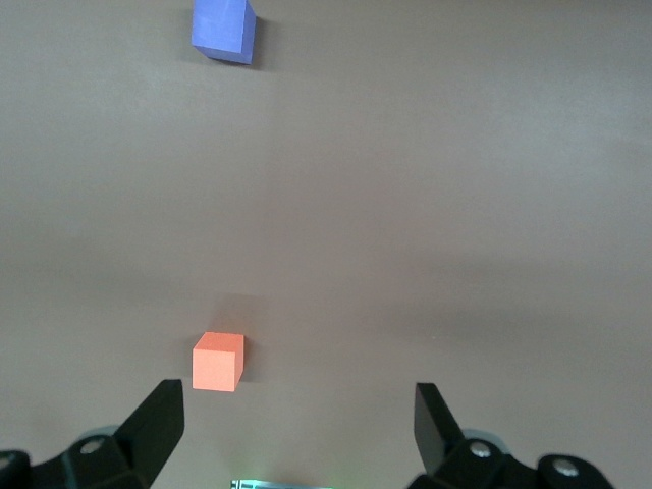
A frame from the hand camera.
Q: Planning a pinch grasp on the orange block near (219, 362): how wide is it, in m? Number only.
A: 0.074
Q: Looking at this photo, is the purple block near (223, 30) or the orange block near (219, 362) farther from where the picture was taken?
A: orange block
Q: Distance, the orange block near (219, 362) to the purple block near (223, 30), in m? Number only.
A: 0.431
